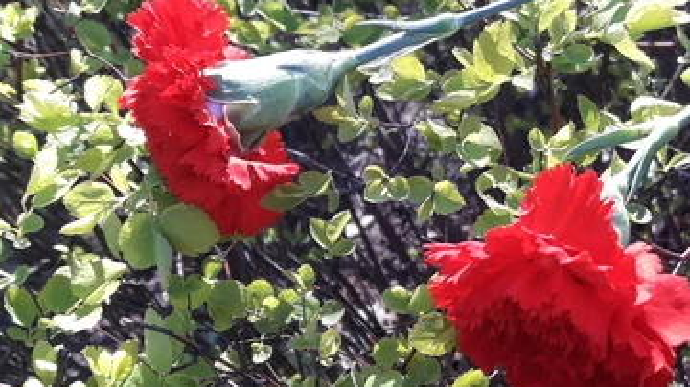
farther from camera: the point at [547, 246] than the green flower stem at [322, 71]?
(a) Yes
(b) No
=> b
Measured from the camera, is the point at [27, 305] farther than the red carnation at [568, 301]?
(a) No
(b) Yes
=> b
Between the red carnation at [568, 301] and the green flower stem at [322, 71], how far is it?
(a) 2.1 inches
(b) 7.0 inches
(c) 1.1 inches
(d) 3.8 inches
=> d
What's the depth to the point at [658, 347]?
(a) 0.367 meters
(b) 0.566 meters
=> a
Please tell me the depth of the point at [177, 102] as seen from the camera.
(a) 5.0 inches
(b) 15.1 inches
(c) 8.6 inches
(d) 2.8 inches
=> b
